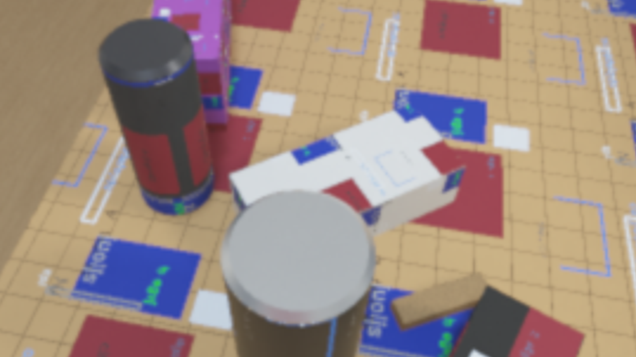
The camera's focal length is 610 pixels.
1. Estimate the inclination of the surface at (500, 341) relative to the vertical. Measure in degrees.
~90°
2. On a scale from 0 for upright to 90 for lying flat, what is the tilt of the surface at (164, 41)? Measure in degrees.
~90°
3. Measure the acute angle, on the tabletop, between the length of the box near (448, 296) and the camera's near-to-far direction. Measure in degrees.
~67°
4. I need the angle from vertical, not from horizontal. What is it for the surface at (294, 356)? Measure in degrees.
~0°
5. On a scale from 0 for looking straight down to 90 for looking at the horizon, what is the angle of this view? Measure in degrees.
~38°
